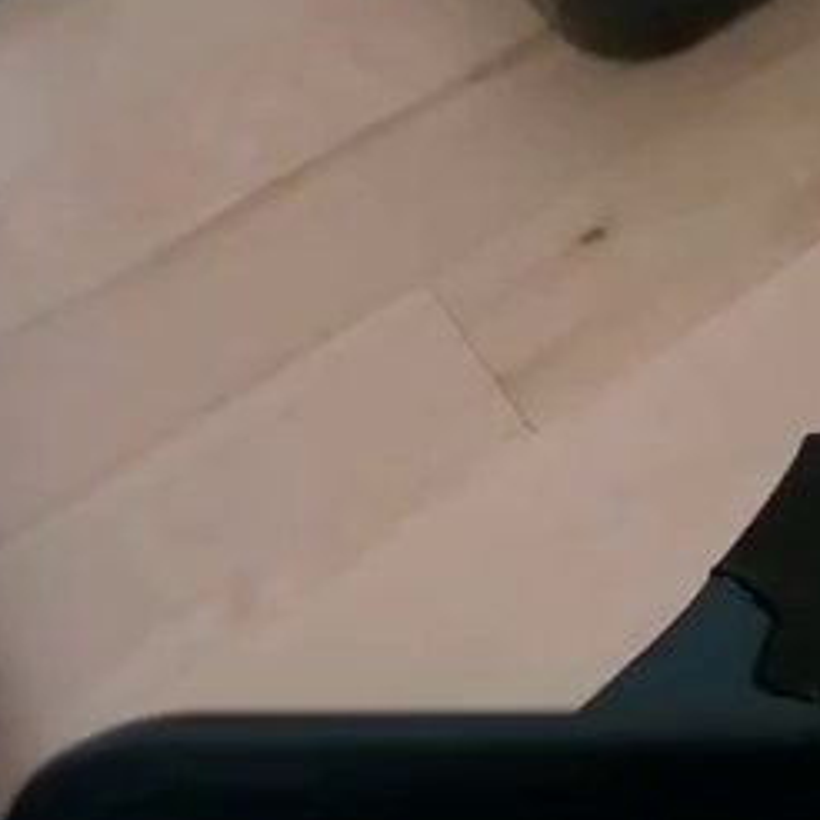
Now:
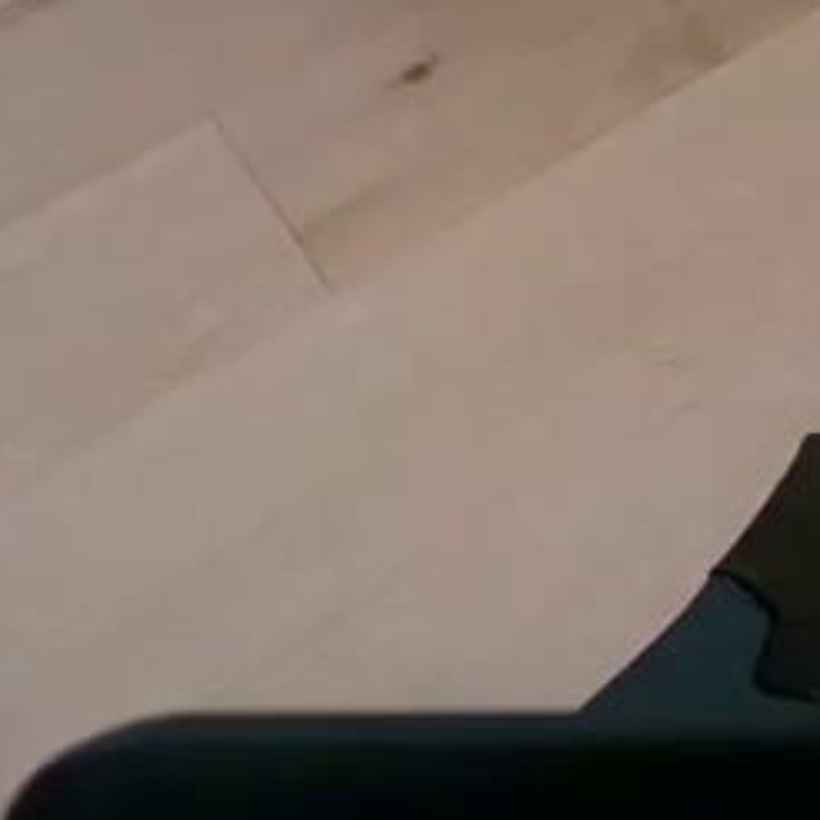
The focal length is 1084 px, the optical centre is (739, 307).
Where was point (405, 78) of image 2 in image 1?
[583, 240]
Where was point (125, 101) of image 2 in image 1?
[354, 269]
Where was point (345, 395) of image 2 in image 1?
[548, 521]
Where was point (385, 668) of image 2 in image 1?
hidden
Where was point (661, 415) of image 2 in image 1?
hidden
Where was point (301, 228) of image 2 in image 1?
[504, 375]
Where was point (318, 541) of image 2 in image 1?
[532, 650]
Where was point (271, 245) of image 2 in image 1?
[480, 391]
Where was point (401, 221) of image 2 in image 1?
[587, 367]
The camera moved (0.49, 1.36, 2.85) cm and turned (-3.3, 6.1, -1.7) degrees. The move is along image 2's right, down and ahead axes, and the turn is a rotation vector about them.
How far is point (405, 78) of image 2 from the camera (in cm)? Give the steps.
Match in image 1: (583, 240)
Lens distortion: small
With the camera's turn undone = (583, 240) rotated by (3.3, -6.1, 1.7) degrees = (465, 168)
Disparity in y = 168 - 78 = 90 px
Pixels from centre = 168 - 307 = -139 px
Depth = (focal length · move down - pixels from centre · move ahead) / disparity = (1084 · 1.36 - (-139) · 2.85) / 90 = (1474.24 - (-396.15)) / 90 = 1870.39 / 90 = 20.8 cm
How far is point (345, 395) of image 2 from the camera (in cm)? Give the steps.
Match in image 1: (548, 521)
Lens distortion: small
With the camera's turn undone = (548, 521) rotated by (3.3, -6.1, 1.7) degrees = (423, 454)
Disparity in x = 423 - 345 = 78 px
Pixels from centre = 423 - 739 = -316 px
Depth = (focal length · move right - pixels from centre · move ahead) / disparity = (1084 · 0.49 - (-316) · 2.85) / 78 = (531.16 - (-900.6)) / 78 = 1431.76 / 78 = 18.4 cm
